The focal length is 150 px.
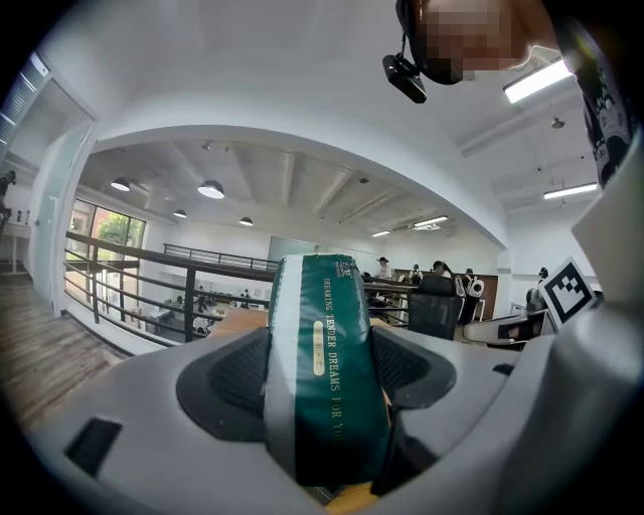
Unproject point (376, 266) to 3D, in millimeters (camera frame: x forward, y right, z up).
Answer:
(7234, 2830, -514)

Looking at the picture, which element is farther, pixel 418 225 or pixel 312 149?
pixel 418 225

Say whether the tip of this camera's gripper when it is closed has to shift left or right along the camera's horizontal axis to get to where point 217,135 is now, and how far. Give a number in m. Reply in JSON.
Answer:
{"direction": "left", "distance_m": 0.961}

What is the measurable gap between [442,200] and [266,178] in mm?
4718

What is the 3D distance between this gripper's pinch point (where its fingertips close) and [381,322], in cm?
107.4

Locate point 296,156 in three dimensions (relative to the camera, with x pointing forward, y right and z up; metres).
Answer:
(3.465, -0.594, 2.548)

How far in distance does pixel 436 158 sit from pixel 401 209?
3.411 meters

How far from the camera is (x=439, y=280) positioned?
1142 millimetres

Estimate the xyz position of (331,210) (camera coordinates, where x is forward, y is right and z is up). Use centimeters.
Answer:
(631.4, 50.9, 192.3)

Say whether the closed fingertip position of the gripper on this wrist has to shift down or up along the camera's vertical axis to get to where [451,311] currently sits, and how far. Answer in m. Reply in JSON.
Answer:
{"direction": "down", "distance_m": 0.420}

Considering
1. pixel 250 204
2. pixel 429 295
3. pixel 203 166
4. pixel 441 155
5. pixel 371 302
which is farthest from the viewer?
pixel 250 204

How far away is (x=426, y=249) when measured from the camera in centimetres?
504.9

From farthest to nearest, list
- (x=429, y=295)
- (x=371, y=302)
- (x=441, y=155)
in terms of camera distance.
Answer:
(x=371, y=302) → (x=441, y=155) → (x=429, y=295)

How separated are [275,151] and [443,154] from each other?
352.2 centimetres

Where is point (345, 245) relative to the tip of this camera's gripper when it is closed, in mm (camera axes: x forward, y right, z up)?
(7228, 1263, 532)

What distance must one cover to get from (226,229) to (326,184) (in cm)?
461.5

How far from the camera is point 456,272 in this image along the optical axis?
3880mm

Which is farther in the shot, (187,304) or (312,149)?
(312,149)

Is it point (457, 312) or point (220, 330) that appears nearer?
point (220, 330)

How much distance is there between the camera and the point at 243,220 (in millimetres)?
5649

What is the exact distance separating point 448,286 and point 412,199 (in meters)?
3.938

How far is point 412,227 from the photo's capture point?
452.0cm

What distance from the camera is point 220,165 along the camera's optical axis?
3625 mm

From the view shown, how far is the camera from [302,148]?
49.17 inches

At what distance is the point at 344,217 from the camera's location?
655.0cm

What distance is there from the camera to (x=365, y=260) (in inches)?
281.83

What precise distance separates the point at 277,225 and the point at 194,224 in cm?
372.5
